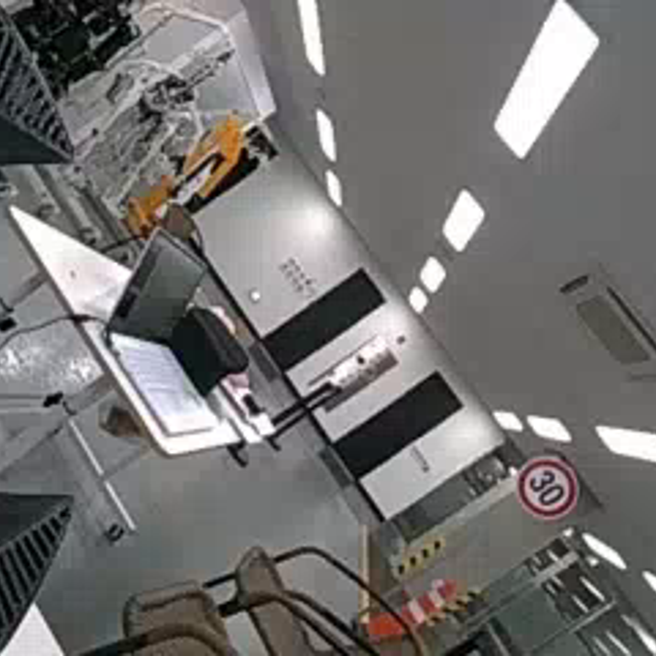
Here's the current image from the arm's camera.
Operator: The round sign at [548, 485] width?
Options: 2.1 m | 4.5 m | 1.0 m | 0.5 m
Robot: 0.5 m
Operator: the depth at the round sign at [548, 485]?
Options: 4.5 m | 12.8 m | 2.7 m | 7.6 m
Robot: 4.5 m
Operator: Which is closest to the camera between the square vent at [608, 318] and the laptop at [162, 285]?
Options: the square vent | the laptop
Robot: the laptop
